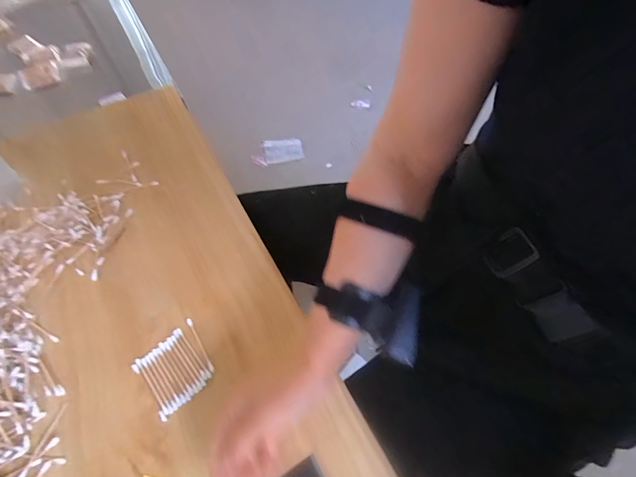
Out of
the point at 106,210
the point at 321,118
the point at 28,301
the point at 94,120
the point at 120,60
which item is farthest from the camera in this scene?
the point at 321,118

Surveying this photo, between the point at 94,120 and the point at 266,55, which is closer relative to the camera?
the point at 94,120

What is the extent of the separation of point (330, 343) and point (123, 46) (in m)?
1.405

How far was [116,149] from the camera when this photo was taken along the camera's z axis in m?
0.687

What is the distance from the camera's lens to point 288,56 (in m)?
1.303

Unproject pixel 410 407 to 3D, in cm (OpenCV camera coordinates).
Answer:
(9.2, 16.8, 32.3)

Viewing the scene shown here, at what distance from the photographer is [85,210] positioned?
47.8 centimetres

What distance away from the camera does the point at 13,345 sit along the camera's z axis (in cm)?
36.3

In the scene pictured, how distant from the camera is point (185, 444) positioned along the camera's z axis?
316 millimetres

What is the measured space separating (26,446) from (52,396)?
0.146ft

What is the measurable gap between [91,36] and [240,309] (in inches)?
49.19

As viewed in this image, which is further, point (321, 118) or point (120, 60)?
point (321, 118)

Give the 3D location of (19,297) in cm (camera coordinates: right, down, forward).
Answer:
(-36.8, 7.3, 40.0)

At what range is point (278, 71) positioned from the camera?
4.197 ft

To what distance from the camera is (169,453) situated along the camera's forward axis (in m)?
0.314

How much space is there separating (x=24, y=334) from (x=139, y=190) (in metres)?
0.230

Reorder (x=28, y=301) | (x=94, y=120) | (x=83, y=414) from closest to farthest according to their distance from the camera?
(x=83, y=414) < (x=28, y=301) < (x=94, y=120)

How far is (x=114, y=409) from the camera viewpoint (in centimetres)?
33.3

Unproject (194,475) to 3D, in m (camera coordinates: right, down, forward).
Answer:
(-0.115, 0.221, 0.303)

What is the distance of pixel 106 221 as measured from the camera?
465 mm

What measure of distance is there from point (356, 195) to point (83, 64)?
87.1 centimetres

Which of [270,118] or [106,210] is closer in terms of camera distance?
[106,210]

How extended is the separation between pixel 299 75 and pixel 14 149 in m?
1.061
